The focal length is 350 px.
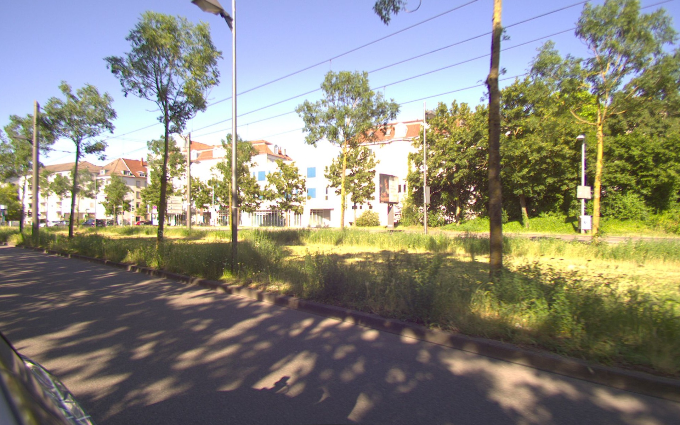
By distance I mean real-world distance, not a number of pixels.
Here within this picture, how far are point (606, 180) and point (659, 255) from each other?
16.2m

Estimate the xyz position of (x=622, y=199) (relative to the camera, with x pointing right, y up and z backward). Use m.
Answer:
(19.16, 0.75, -23.52)

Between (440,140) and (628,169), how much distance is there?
1464 centimetres

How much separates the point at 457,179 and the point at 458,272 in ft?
64.4

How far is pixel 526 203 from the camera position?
25.7 meters

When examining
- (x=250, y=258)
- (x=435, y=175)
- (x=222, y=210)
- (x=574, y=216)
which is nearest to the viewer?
(x=250, y=258)

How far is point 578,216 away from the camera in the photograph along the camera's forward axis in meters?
25.2

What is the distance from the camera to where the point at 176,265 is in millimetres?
8680

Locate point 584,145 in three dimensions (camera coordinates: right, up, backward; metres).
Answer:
(16.01, 4.09, -22.66)

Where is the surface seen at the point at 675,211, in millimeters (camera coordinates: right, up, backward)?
(22127, 4, -22939)

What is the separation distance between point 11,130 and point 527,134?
116 feet

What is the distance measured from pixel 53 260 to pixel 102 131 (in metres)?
7.16

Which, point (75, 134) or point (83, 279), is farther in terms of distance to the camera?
point (75, 134)

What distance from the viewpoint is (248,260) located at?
777cm

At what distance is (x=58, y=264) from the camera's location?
12244 mm

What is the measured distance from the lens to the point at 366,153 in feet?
125

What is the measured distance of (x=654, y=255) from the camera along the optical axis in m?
9.59

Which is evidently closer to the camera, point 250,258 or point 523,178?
point 250,258

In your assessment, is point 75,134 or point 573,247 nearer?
point 573,247

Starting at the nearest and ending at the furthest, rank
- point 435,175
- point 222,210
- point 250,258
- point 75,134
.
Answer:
point 250,258 < point 75,134 < point 435,175 < point 222,210

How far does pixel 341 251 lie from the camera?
14.5m

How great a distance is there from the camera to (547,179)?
24.2 meters

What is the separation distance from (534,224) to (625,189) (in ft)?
18.8
